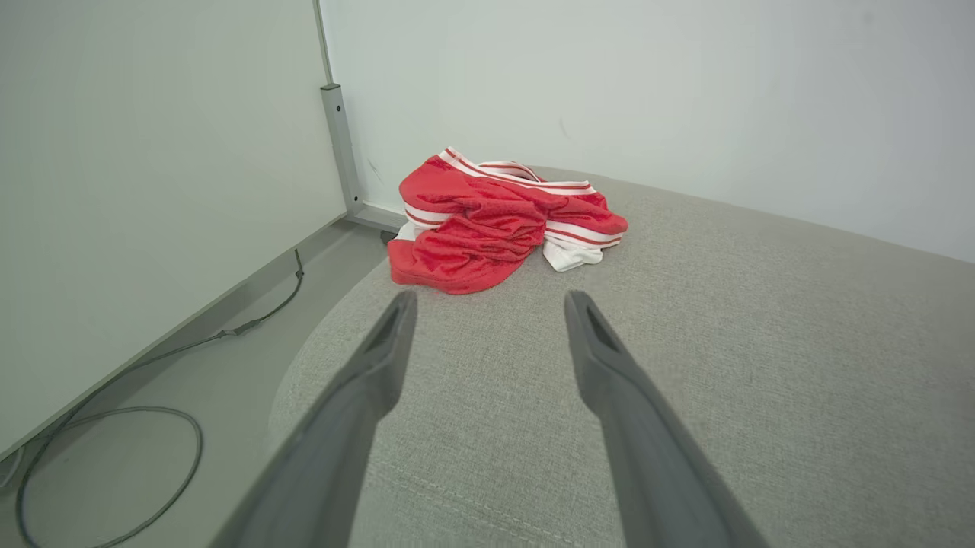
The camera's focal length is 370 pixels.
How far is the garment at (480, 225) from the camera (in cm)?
35.0
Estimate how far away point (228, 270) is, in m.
0.717
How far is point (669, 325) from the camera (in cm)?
30.0
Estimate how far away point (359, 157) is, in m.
0.918
